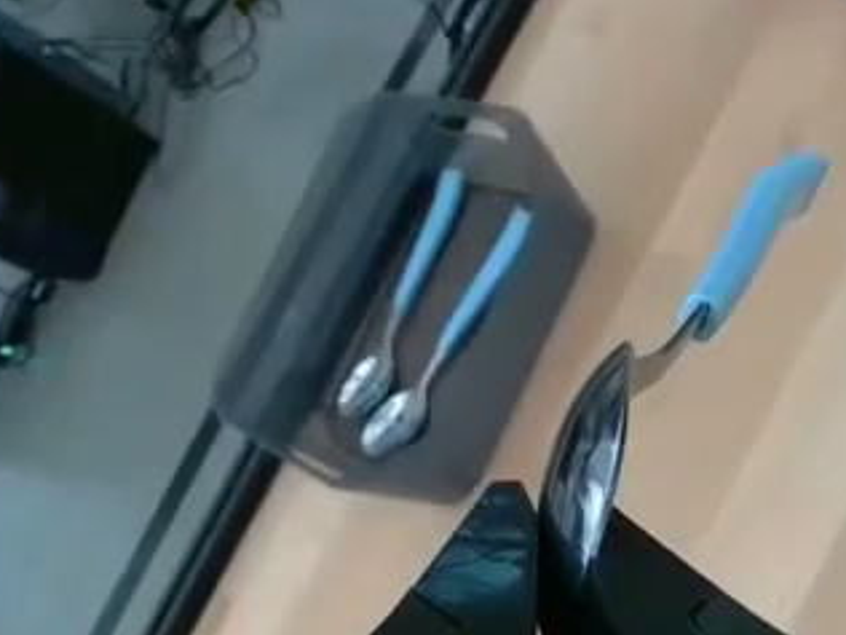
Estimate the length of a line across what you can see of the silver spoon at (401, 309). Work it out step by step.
Actual span ≈ 15.4 cm
Endpoints: (351, 417), (464, 177)
Apparent span = sqrt((464 - 351)^2 + (417 - 177)^2) = 265 px
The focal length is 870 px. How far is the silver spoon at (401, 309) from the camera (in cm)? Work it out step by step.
Distance = focal length * actual span / apparent span = 870 * 15.4 / 265 = 50.6 cm
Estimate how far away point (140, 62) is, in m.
2.623
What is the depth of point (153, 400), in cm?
210.4
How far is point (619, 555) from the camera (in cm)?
8.2
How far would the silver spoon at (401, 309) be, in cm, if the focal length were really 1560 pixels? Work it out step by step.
Distance = focal length * actual span / apparent span = 1560 * 15.4 / 265 = 90.7 cm
